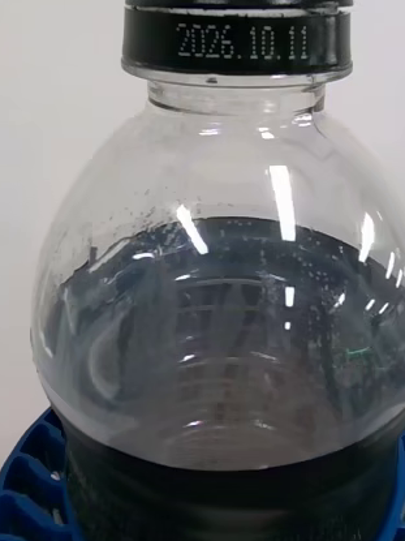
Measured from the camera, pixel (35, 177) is 14 inches away.
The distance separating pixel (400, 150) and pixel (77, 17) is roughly 11 inches.
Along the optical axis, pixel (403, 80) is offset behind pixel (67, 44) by 3 inches.
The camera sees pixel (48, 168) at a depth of 14 inches.
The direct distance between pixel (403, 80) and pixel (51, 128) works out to 11 inches.
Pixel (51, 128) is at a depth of 14 inches.
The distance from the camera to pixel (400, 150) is 17 inches.
